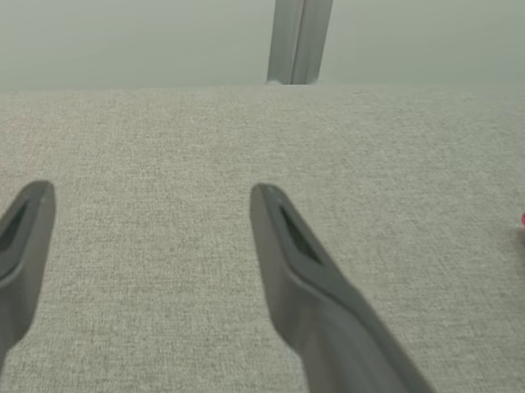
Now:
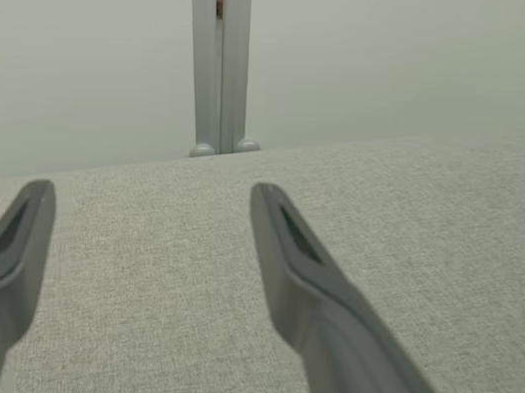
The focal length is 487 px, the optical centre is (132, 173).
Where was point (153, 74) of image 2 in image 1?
[233, 2]
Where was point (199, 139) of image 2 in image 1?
[271, 75]
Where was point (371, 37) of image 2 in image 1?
out of view
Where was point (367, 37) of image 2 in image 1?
out of view
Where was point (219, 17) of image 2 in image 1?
out of view
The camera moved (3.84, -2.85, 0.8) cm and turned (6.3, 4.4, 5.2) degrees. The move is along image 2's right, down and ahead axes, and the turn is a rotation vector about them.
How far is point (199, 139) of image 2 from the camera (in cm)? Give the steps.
Match in image 1: (271, 75)
Lens distortion: small
Without the rotation = (271, 75) rotated by (-6.3, -4.4, -5.2) degrees = (223, 121)
Shift in x = 223 - 199 = 24 px
Pixels from centre = 223 - 132 = 91 px
Depth = (focal length * move right - pixels from centre * move ahead) / shift = (487 * 3.84 - 91 * 0.8) / 24 = (1870.08 - 72.8) / 24 = 1797.28 / 24 = 74.9 cm
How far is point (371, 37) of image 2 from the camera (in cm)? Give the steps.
Match in image 1: out of view, so can't triangulate
Depth ≈ 68.2 cm
